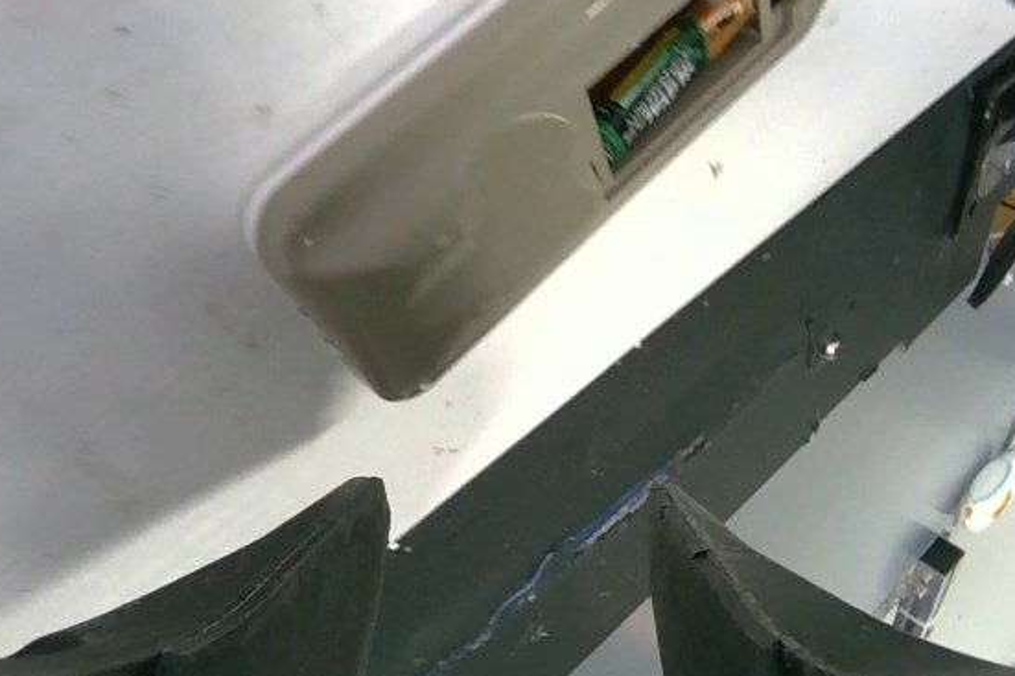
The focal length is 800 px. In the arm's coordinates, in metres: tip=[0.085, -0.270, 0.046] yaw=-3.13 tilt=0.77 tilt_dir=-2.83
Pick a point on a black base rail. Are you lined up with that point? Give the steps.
Black base rail: pixel (689, 431)
Spot straight below the gripper: (396, 396)
Error right in the image ≈ 0.107 m
Error up in the image ≈ -0.071 m
Image right, in the arm's axes = (cos(yaw), sin(yaw)) = (cos(-3.13), sin(-3.13)) = (-1.000, -0.012)
Image up, in the arm's axes = (-sin(yaw), cos(yaw)) = (0.012, -1.000)
Move = error right × image right + error up × image up = 0.107 × (-1.000, -0.012) + (-0.071) × (0.012, -1.000) = (-0.108, 0.070) m
New position = tip + move = (0.085, -0.270) + (-0.108, 0.070) = (-0.023, -0.200) m
Distance to move = √((-0.108)² + 0.070²) = 0.129 m
Lined up (within 0.02 m)? 0.129 ≥ 0.02, so no
